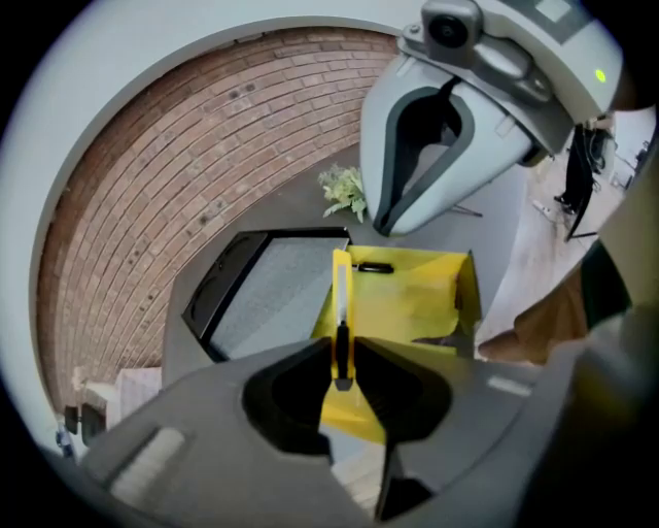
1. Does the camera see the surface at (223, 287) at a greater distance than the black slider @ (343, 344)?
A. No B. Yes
B
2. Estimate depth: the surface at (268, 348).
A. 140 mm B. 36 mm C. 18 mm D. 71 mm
A
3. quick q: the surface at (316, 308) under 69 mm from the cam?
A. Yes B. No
B
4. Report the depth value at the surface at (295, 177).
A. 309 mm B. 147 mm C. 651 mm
C
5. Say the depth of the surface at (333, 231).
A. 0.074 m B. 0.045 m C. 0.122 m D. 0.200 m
D
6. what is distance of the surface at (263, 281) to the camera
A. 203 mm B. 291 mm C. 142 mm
A
